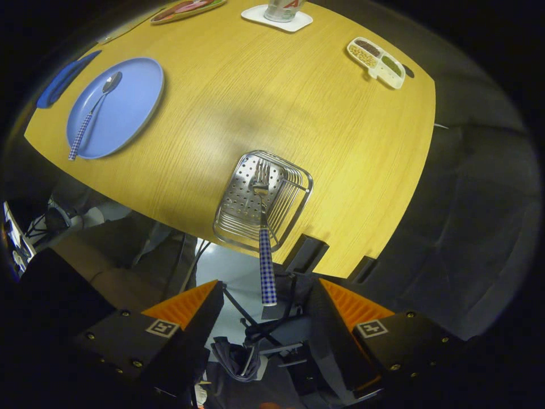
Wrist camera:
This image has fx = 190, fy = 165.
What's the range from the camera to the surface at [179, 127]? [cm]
about 22 centimeters
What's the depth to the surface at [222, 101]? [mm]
about 222 millimeters
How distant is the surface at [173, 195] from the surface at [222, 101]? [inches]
about 7 inches
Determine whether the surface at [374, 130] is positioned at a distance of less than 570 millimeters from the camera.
yes
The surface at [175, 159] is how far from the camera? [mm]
about 233 millimeters
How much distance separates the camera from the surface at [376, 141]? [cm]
about 28 centimeters
